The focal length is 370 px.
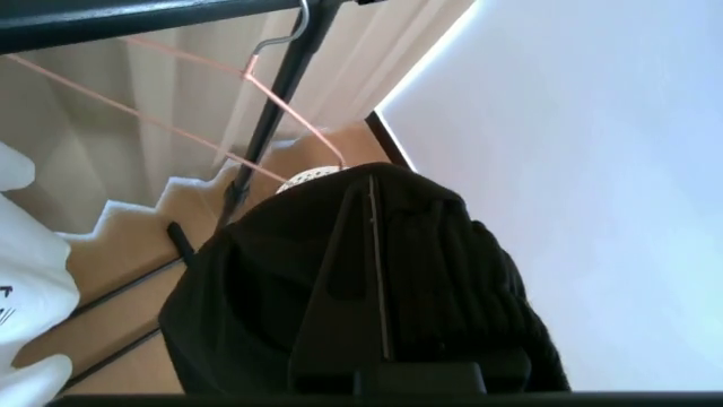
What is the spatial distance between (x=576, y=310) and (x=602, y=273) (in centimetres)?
21.4

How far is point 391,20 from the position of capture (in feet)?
3.197

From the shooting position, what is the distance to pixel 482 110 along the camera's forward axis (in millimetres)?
1287

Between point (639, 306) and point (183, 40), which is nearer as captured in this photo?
point (183, 40)

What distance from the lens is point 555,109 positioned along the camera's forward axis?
1106mm

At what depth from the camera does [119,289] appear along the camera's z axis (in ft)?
3.557

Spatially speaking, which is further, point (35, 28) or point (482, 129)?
point (482, 129)

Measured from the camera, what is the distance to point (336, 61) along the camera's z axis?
3.375ft

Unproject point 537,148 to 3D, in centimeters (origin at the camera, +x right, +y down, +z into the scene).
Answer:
(59.2, -17.9, 120.1)

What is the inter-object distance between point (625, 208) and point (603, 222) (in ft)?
0.259

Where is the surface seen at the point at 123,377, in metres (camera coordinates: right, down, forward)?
(-0.656, 0.491, 1.035)

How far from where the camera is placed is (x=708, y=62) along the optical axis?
825mm

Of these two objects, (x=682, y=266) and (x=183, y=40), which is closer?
(x=183, y=40)

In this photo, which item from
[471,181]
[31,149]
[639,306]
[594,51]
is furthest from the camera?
[471,181]

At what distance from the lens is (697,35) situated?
820mm

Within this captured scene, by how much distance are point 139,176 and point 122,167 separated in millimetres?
91

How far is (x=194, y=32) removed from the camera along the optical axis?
65.6 cm

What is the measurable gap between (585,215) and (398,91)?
0.845m

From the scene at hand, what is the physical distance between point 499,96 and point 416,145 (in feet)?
1.477

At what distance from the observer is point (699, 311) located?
1046mm

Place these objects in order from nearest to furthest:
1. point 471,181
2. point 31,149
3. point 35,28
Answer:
point 35,28 → point 31,149 → point 471,181

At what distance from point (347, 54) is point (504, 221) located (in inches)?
33.89

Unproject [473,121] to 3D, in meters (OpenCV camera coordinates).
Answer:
(0.427, -0.297, 1.334)
